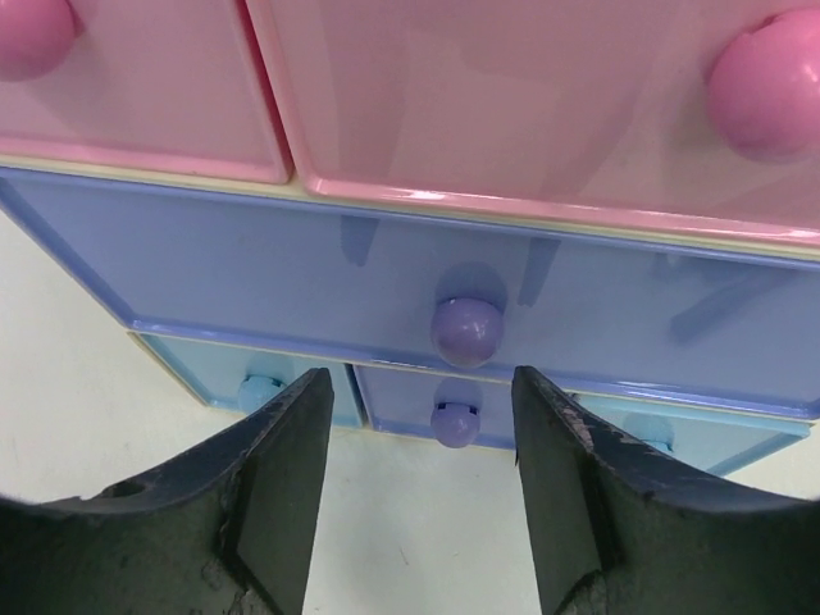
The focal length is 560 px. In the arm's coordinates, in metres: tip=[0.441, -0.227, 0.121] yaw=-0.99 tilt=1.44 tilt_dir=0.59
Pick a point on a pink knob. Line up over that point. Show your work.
Pink knob: pixel (795, 76)
Where the gripper would land: (429, 483)
Gap right in the image ≈ 0.050 m
Gap up in the image ≈ -0.003 m
Image right, in the arm's axes = (cos(yaw), sin(yaw)) = (cos(-0.99), sin(-0.99)) = (0.549, -0.836)
Image up, in the arm's axes = (-sin(yaw), cos(yaw)) = (0.836, 0.549)
Move = gap right × image right + gap up × image up = 0.050 × (0.549, -0.836) + (-0.003) × (0.836, 0.549) = (0.025, -0.043) m
New position = tip + move = (0.441, -0.227) + (0.025, -0.043) = (0.466, -0.270) m
Distance to move = √(0.025² + (-0.043)²) = 0.050 m
Lined up before the move (within 0.02 m)? 0.050 ≥ 0.02, so no
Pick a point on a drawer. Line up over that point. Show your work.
Drawer: pixel (663, 323)
Where the gripper would land: (429, 483)
Gap right in the image ≈ 0.060 m
Gap up in the image ≈ 0.006 m
Image right, in the arm's axes = (cos(yaw), sin(yaw)) = (cos(-0.99), sin(-0.99)) = (0.549, -0.836)
Image up, in the arm's axes = (-sin(yaw), cos(yaw)) = (0.836, 0.549)
Move = gap right × image right + gap up × image up = 0.060 × (0.549, -0.836) + 0.006 × (0.836, 0.549) = (0.038, -0.047) m
New position = tip + move = (0.441, -0.227) + (0.038, -0.047) = (0.479, -0.274) m
Distance to move = √(0.038² + (-0.047)²) = 0.060 m
Lined up before the move (within 0.02 m)? 0.060 ≥ 0.02, so no
